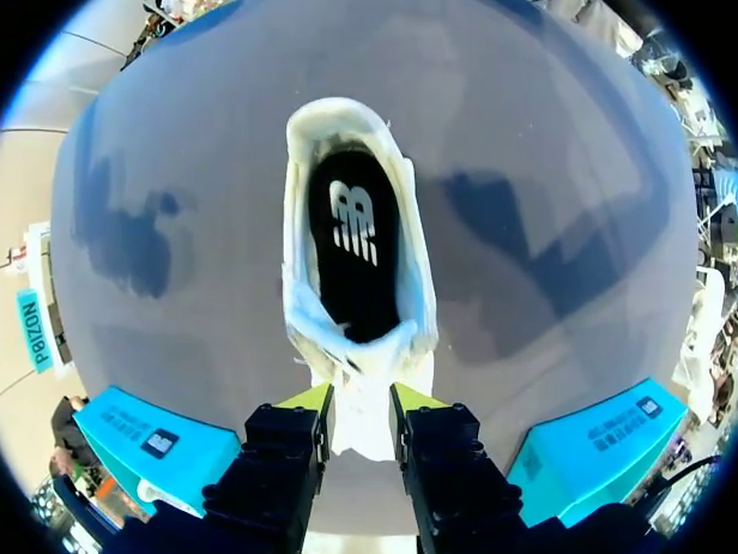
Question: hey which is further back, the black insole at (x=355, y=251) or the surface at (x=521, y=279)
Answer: the surface at (x=521, y=279)

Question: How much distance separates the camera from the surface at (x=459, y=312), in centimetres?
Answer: about 22.4 cm

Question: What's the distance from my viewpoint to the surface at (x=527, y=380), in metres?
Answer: about 0.235 m

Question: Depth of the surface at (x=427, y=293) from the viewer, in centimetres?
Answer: about 12.8 cm

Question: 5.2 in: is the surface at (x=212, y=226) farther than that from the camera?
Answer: yes

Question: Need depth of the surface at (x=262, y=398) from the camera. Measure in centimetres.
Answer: about 25.2 cm

